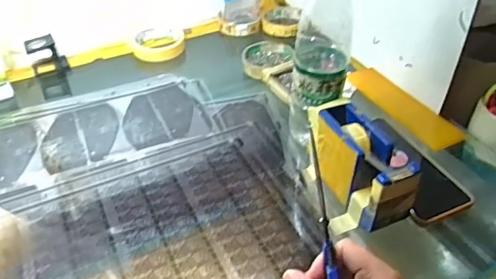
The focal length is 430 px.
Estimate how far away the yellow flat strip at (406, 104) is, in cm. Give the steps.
Edges: (351, 73), (453, 144)
Real span ≈ 18.3 cm
Span in pixels = √((453 - 351)² + (144 - 73)²) = 124 px
Distance = focal length × real span / span in pixels = 430 × 18.3 / 124 = 63.5 cm
